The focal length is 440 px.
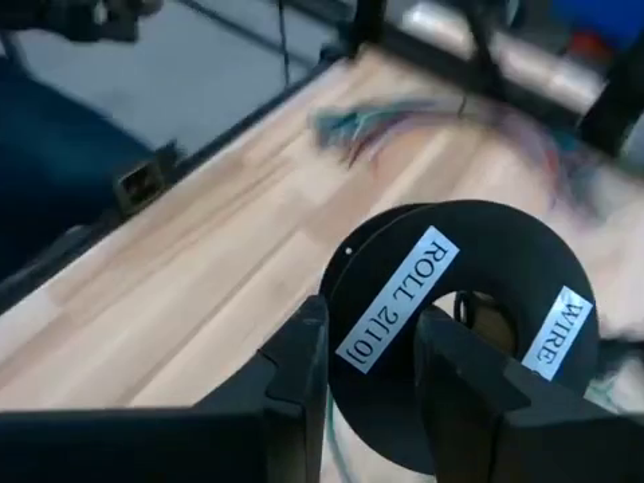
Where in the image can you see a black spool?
(462, 295)

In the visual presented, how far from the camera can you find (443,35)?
0.688 metres

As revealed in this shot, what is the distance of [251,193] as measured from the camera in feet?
1.566

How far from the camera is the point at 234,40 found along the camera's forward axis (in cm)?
197.0

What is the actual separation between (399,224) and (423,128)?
504 mm

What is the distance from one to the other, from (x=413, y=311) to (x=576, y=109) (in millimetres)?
647

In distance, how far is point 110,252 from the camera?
1.365 ft

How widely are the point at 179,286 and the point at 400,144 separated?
0.318 metres

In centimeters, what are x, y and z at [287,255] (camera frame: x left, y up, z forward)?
(3.4, -1.4, 43.5)

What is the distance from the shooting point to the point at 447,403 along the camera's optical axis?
0.246ft

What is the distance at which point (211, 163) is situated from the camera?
0.498 m

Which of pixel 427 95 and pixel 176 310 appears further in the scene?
pixel 427 95

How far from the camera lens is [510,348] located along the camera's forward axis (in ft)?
0.352

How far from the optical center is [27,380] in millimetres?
342

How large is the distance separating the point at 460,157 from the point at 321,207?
200 millimetres

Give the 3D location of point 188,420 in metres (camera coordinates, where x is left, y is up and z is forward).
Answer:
(0.011, -0.014, 0.035)

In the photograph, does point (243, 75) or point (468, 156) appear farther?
point (243, 75)

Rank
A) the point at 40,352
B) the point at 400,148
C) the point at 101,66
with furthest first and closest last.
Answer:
the point at 101,66 > the point at 400,148 > the point at 40,352
